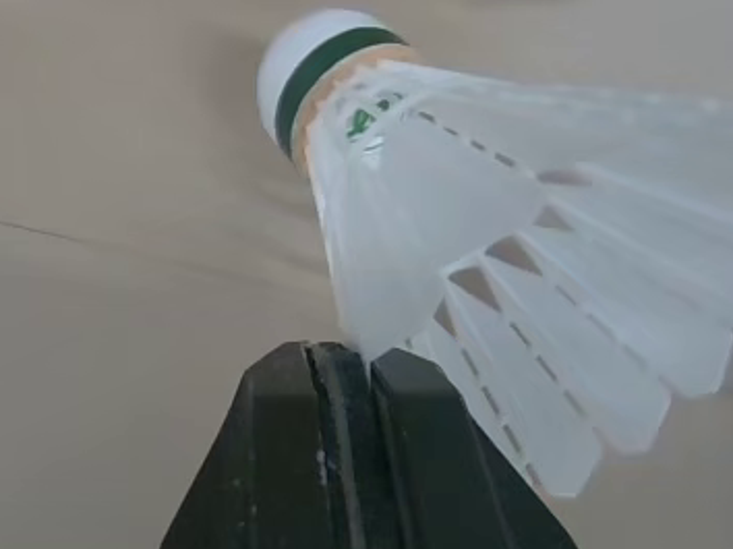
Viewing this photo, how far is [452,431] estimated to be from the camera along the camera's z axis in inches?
2.83

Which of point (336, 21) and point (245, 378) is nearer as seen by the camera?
point (245, 378)

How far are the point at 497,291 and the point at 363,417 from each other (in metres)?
0.06

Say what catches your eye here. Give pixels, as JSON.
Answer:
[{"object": "white shuttlecock", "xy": [529, 243]}]

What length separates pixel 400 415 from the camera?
0.237ft

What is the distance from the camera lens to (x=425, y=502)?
0.209 feet

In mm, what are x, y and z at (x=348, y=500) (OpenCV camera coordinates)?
(-1, 18, 64)

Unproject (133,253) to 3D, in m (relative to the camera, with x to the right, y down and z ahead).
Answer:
(-0.036, -0.003, 0.122)

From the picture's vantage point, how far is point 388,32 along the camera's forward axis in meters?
0.13

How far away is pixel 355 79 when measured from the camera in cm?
12.7

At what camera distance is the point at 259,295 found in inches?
4.90

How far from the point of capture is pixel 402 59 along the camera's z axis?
0.13 m

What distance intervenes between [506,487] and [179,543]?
2.7cm

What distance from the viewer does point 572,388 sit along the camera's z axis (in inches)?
4.82

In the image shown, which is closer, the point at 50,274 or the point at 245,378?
the point at 245,378
